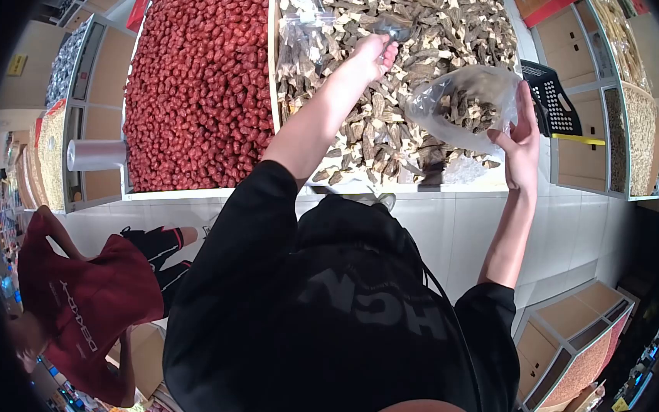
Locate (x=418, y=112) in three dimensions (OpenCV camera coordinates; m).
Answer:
(0.169, -0.178, 0.402)

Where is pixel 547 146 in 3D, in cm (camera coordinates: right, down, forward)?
(182.7, -49.4, 129.1)

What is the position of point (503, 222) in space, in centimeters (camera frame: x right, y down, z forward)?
(27.2, 2.7, 29.4)

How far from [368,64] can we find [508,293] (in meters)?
0.444

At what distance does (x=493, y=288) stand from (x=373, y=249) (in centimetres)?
23.8

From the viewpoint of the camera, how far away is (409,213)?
4.862 ft

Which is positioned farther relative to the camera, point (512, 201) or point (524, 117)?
point (512, 201)

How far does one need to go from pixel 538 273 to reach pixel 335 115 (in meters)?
2.386

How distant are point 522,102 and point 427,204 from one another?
4.190ft

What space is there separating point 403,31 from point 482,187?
0.476 metres

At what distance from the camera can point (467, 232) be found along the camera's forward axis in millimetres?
1428

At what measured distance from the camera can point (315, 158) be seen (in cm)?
32.9

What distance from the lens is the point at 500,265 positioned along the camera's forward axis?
0.300 meters

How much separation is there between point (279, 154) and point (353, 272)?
18.3cm

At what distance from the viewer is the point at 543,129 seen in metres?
0.738

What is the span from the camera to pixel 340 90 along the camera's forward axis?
1.019 ft

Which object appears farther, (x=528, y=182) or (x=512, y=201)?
(x=512, y=201)

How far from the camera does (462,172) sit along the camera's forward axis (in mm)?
558

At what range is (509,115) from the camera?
0.241 metres

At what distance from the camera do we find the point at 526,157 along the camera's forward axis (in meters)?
0.225
